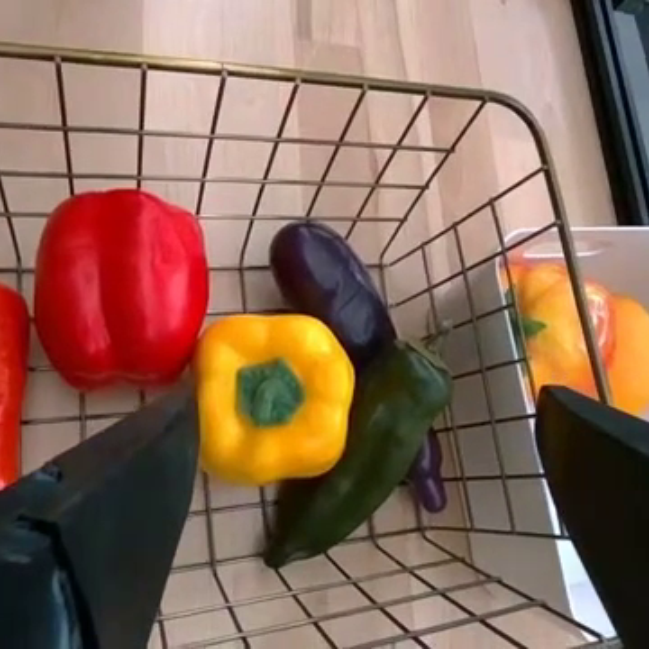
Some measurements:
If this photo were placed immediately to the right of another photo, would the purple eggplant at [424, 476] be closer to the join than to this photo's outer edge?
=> no
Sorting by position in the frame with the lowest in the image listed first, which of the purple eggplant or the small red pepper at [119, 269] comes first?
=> the purple eggplant
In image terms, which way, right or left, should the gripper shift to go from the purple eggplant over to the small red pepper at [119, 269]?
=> left
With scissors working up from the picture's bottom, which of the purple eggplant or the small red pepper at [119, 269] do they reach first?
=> the purple eggplant
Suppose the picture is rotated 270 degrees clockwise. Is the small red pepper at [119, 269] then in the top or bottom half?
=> bottom
